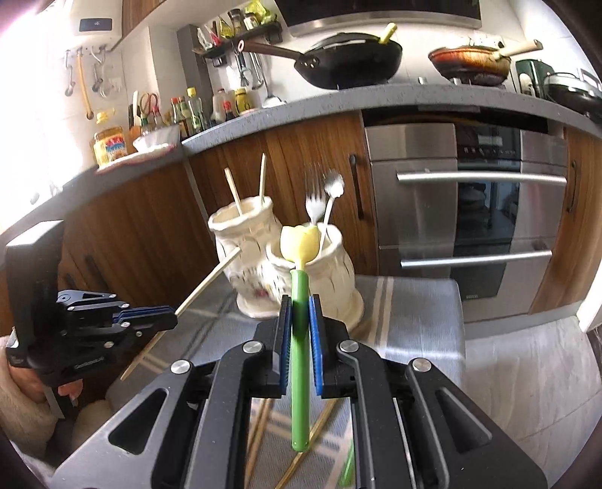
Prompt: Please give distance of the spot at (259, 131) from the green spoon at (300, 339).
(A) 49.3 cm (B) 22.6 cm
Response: (A)

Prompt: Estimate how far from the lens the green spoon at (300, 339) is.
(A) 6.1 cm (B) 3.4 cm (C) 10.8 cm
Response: (C)

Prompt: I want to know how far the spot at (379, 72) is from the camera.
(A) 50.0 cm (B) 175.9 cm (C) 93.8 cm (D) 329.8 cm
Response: (A)

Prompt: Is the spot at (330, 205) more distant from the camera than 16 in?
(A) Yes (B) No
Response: (B)

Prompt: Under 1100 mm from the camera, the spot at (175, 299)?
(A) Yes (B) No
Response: (A)

